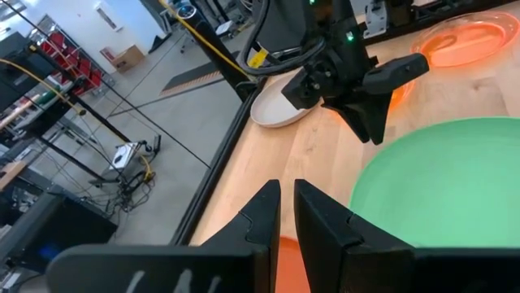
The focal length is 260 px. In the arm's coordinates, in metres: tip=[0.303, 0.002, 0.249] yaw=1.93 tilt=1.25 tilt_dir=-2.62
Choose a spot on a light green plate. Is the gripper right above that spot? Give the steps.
Light green plate: at (435, 194)
Going straight down, the gripper lands: below the image
Offset right in the image ≈ 0.107 m
Offset up in the image ≈ 0.140 m
Image right, in the arm's axes = (cos(yaw), sin(yaw)) = (cos(1.93), sin(1.93)) = (-0.352, 0.936)
Image up, in the arm's axes = (-sin(yaw), cos(yaw)) = (-0.936, -0.352)
Move = offset right * image right + offset up * image up = 0.107 * (-0.352, 0.936) + 0.140 * (-0.936, -0.352) = (-0.169, 0.051) m
New position = tip + move = (0.303, 0.002) + (-0.169, 0.051) = (0.134, 0.053) m
Distance to move = sqrt((-0.169)^2 + 0.051^2) = 0.177 m
Lined up (within 0.02 m)? 0.177 >= 0.02, so no
